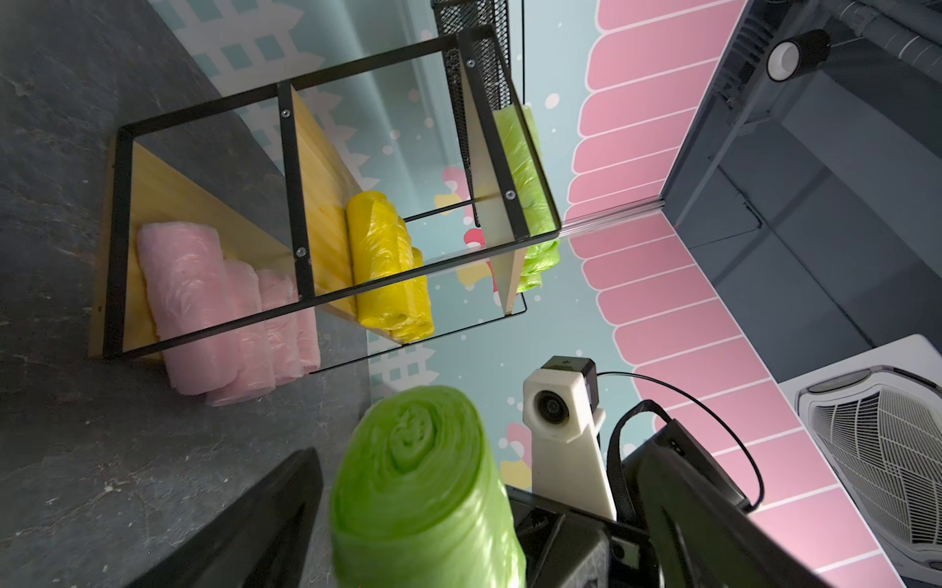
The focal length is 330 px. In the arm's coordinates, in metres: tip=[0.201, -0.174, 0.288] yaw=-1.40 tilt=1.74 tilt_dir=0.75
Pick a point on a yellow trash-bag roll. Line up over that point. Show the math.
Yellow trash-bag roll: at (380, 241)
Going straight down, the gripper lands: left of the image
Gap right in the image ~ -0.147 m, after correcting for the viewing angle (in raw pixels, the point is right of the landing spot)
Gap up in the image ~ 0.227 m
Image right, in the arm's axes = (cos(yaw), sin(yaw)) = (cos(-1.40), sin(-1.40)) = (0.170, -0.985)
Image up, in the arm's axes = (-sin(yaw), cos(yaw)) = (0.985, 0.170)
Move = gap right * image right + gap up * image up = -0.147 * (0.170, -0.985) + 0.227 * (0.985, 0.170) = (0.199, 0.183) m
Target = tip + move = (0.201, -0.174) + (0.199, 0.183) = (0.400, 0.009) m
Length of the move = sqrt(0.199**2 + 0.183**2) = 0.270 m
Lined up already (within 0.02 m)? 0.270 >= 0.02, so no
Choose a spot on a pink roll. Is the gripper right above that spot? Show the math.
Pink roll: at (178, 248)
Going straight down, the gripper lands: left of the image
Gap right in the image ~ -0.181 m, after correcting for the viewing angle (in raw pixels, the point is right of the landing spot)
Gap up in the image ~ 0.182 m
Image right, in the arm's axes = (cos(yaw), sin(yaw)) = (cos(-1.40), sin(-1.40)) = (0.170, -0.985)
Image up, in the arm's axes = (-sin(yaw), cos(yaw)) = (0.985, 0.170)
Move = gap right * image right + gap up * image up = -0.181 * (0.170, -0.985) + 0.182 * (0.985, 0.170) = (0.148, 0.209) m
Target = tip + move = (0.201, -0.174) + (0.148, 0.209) = (0.349, 0.035) m
Length of the move = sqrt(0.148**2 + 0.209**2) = 0.256 m
Lined up (within 0.02 m)? 0.256 >= 0.02, so no
